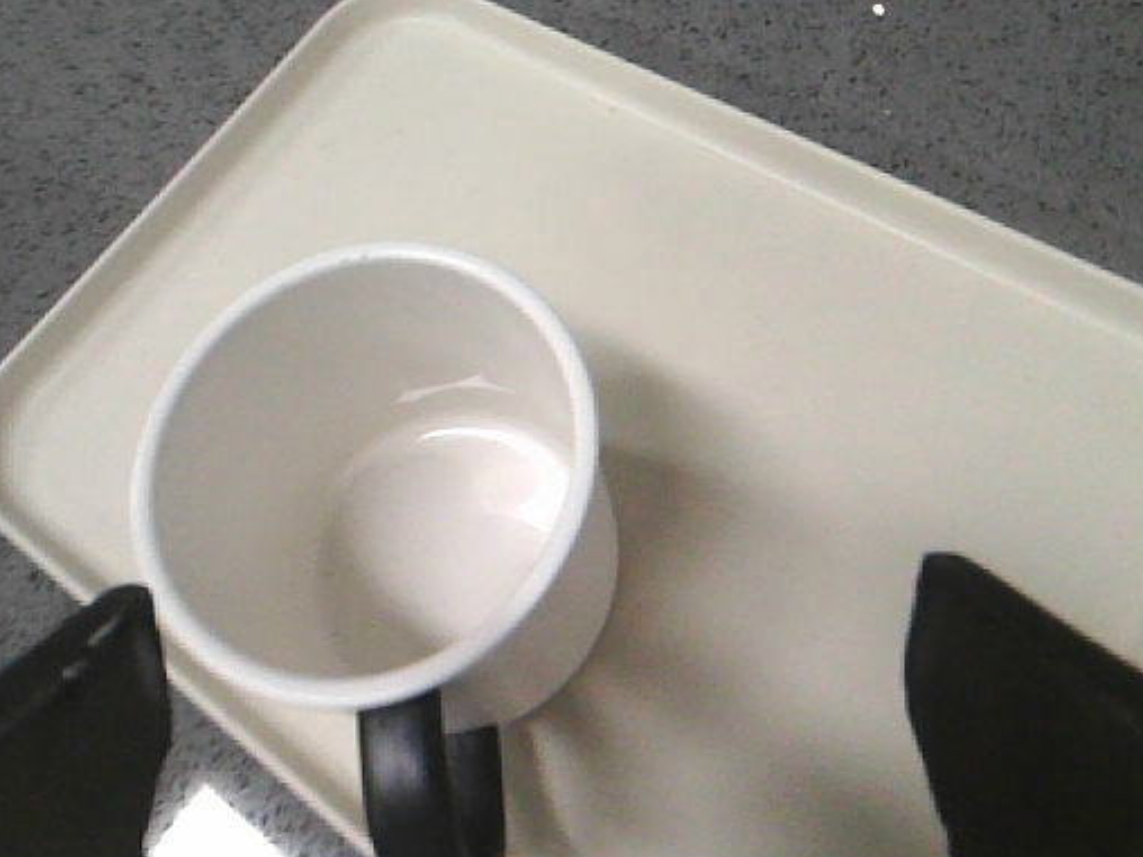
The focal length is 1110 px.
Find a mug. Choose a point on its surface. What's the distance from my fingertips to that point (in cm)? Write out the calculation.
Where the fingertips would meet: pixel (555, 655), depth ≈ 11.7 cm
Mug: pixel (376, 536), depth ≈ 30.5 cm
Ahead = object depth - fingertip depth = 30.5 - 11.7 = 18.8 cm
Right of the fingertips ≈ -4.4 cm
Down from the fingertips ≈ 1.9 cm
Straight-line distance = sqrt(ahead^2 + right^2 + down^2) = sqrt(18.8^2 + (-4.4)^2 + 1.9^2) = 19.4 cm
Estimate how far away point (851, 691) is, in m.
0.265
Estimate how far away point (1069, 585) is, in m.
0.267
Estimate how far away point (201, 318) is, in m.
0.348
